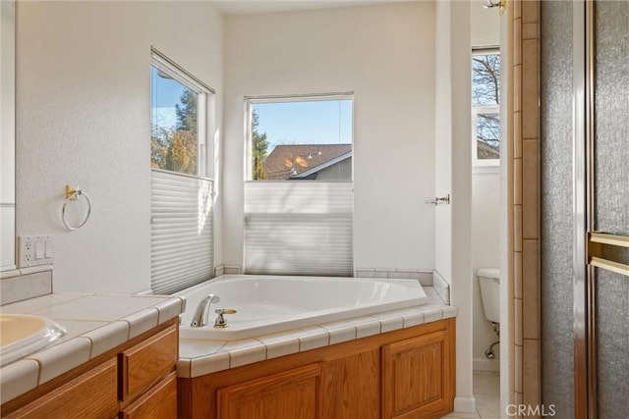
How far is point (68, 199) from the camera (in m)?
1.67
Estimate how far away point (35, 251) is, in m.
1.46
